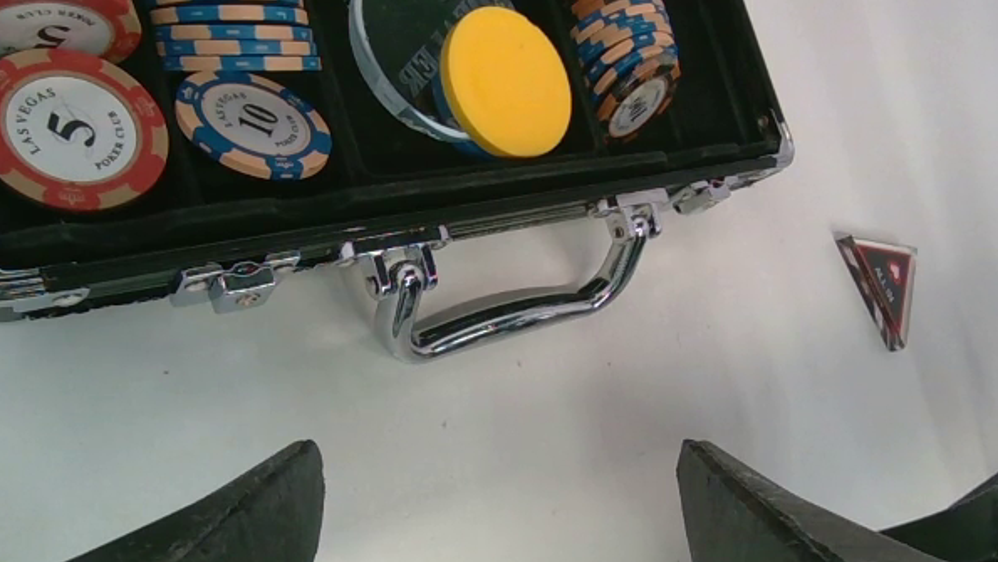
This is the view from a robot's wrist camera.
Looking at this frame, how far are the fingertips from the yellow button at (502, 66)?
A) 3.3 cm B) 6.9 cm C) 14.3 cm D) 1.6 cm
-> C)
